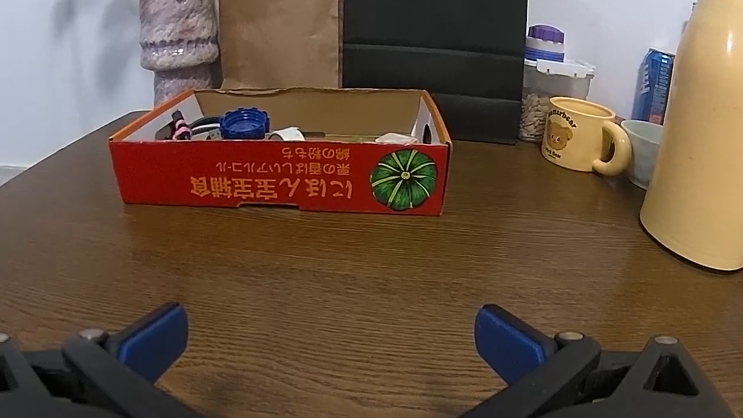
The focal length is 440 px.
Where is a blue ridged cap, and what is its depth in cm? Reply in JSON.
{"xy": [244, 123], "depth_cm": 45.1}
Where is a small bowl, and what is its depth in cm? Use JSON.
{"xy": [644, 143], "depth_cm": 42.5}
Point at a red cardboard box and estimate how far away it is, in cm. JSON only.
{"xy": [273, 181], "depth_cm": 39.4}
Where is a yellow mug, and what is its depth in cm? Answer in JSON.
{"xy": [581, 143], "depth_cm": 48.5}
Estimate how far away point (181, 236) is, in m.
0.367
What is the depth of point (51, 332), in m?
0.250
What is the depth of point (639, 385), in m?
0.061
